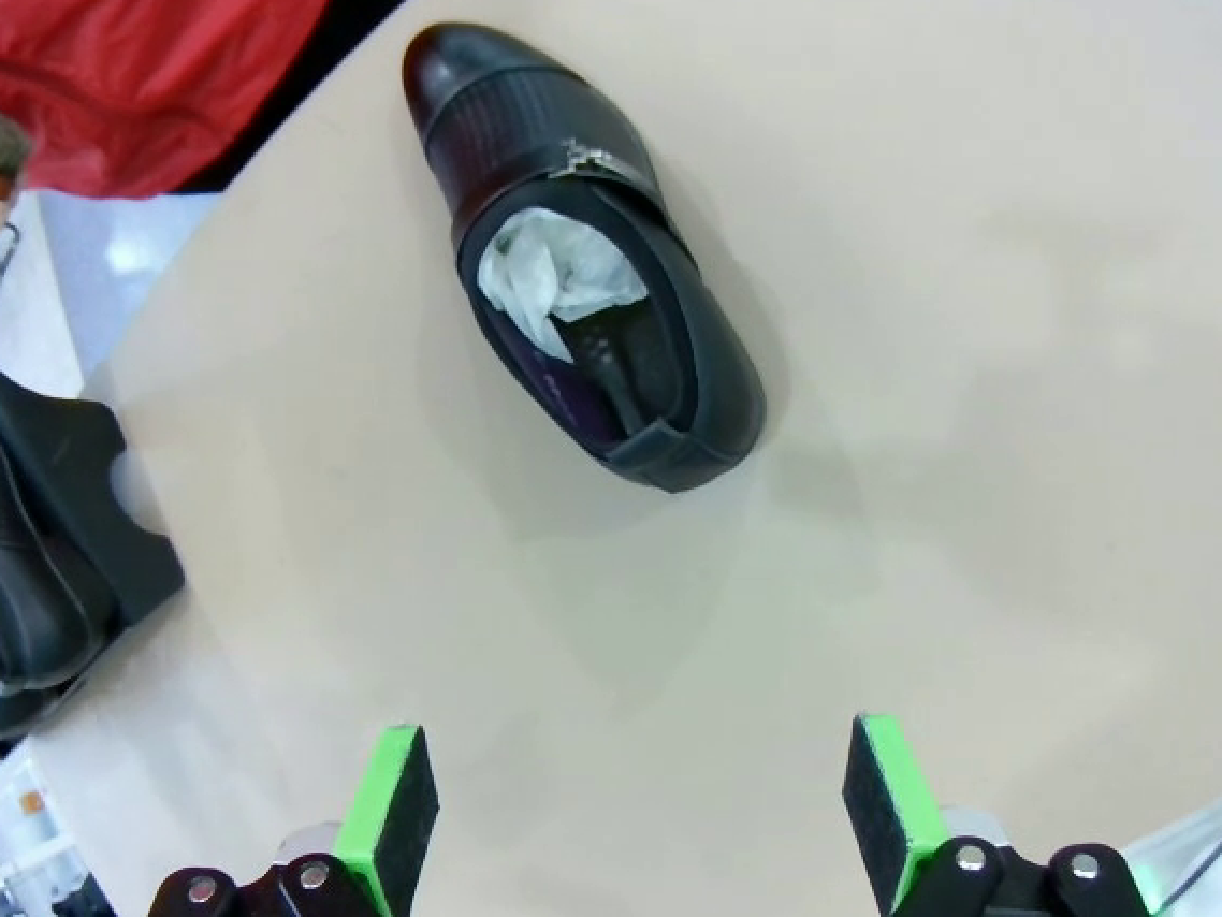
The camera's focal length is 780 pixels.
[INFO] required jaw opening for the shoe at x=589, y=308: 9 centimeters
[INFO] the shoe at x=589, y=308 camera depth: 33 centimeters
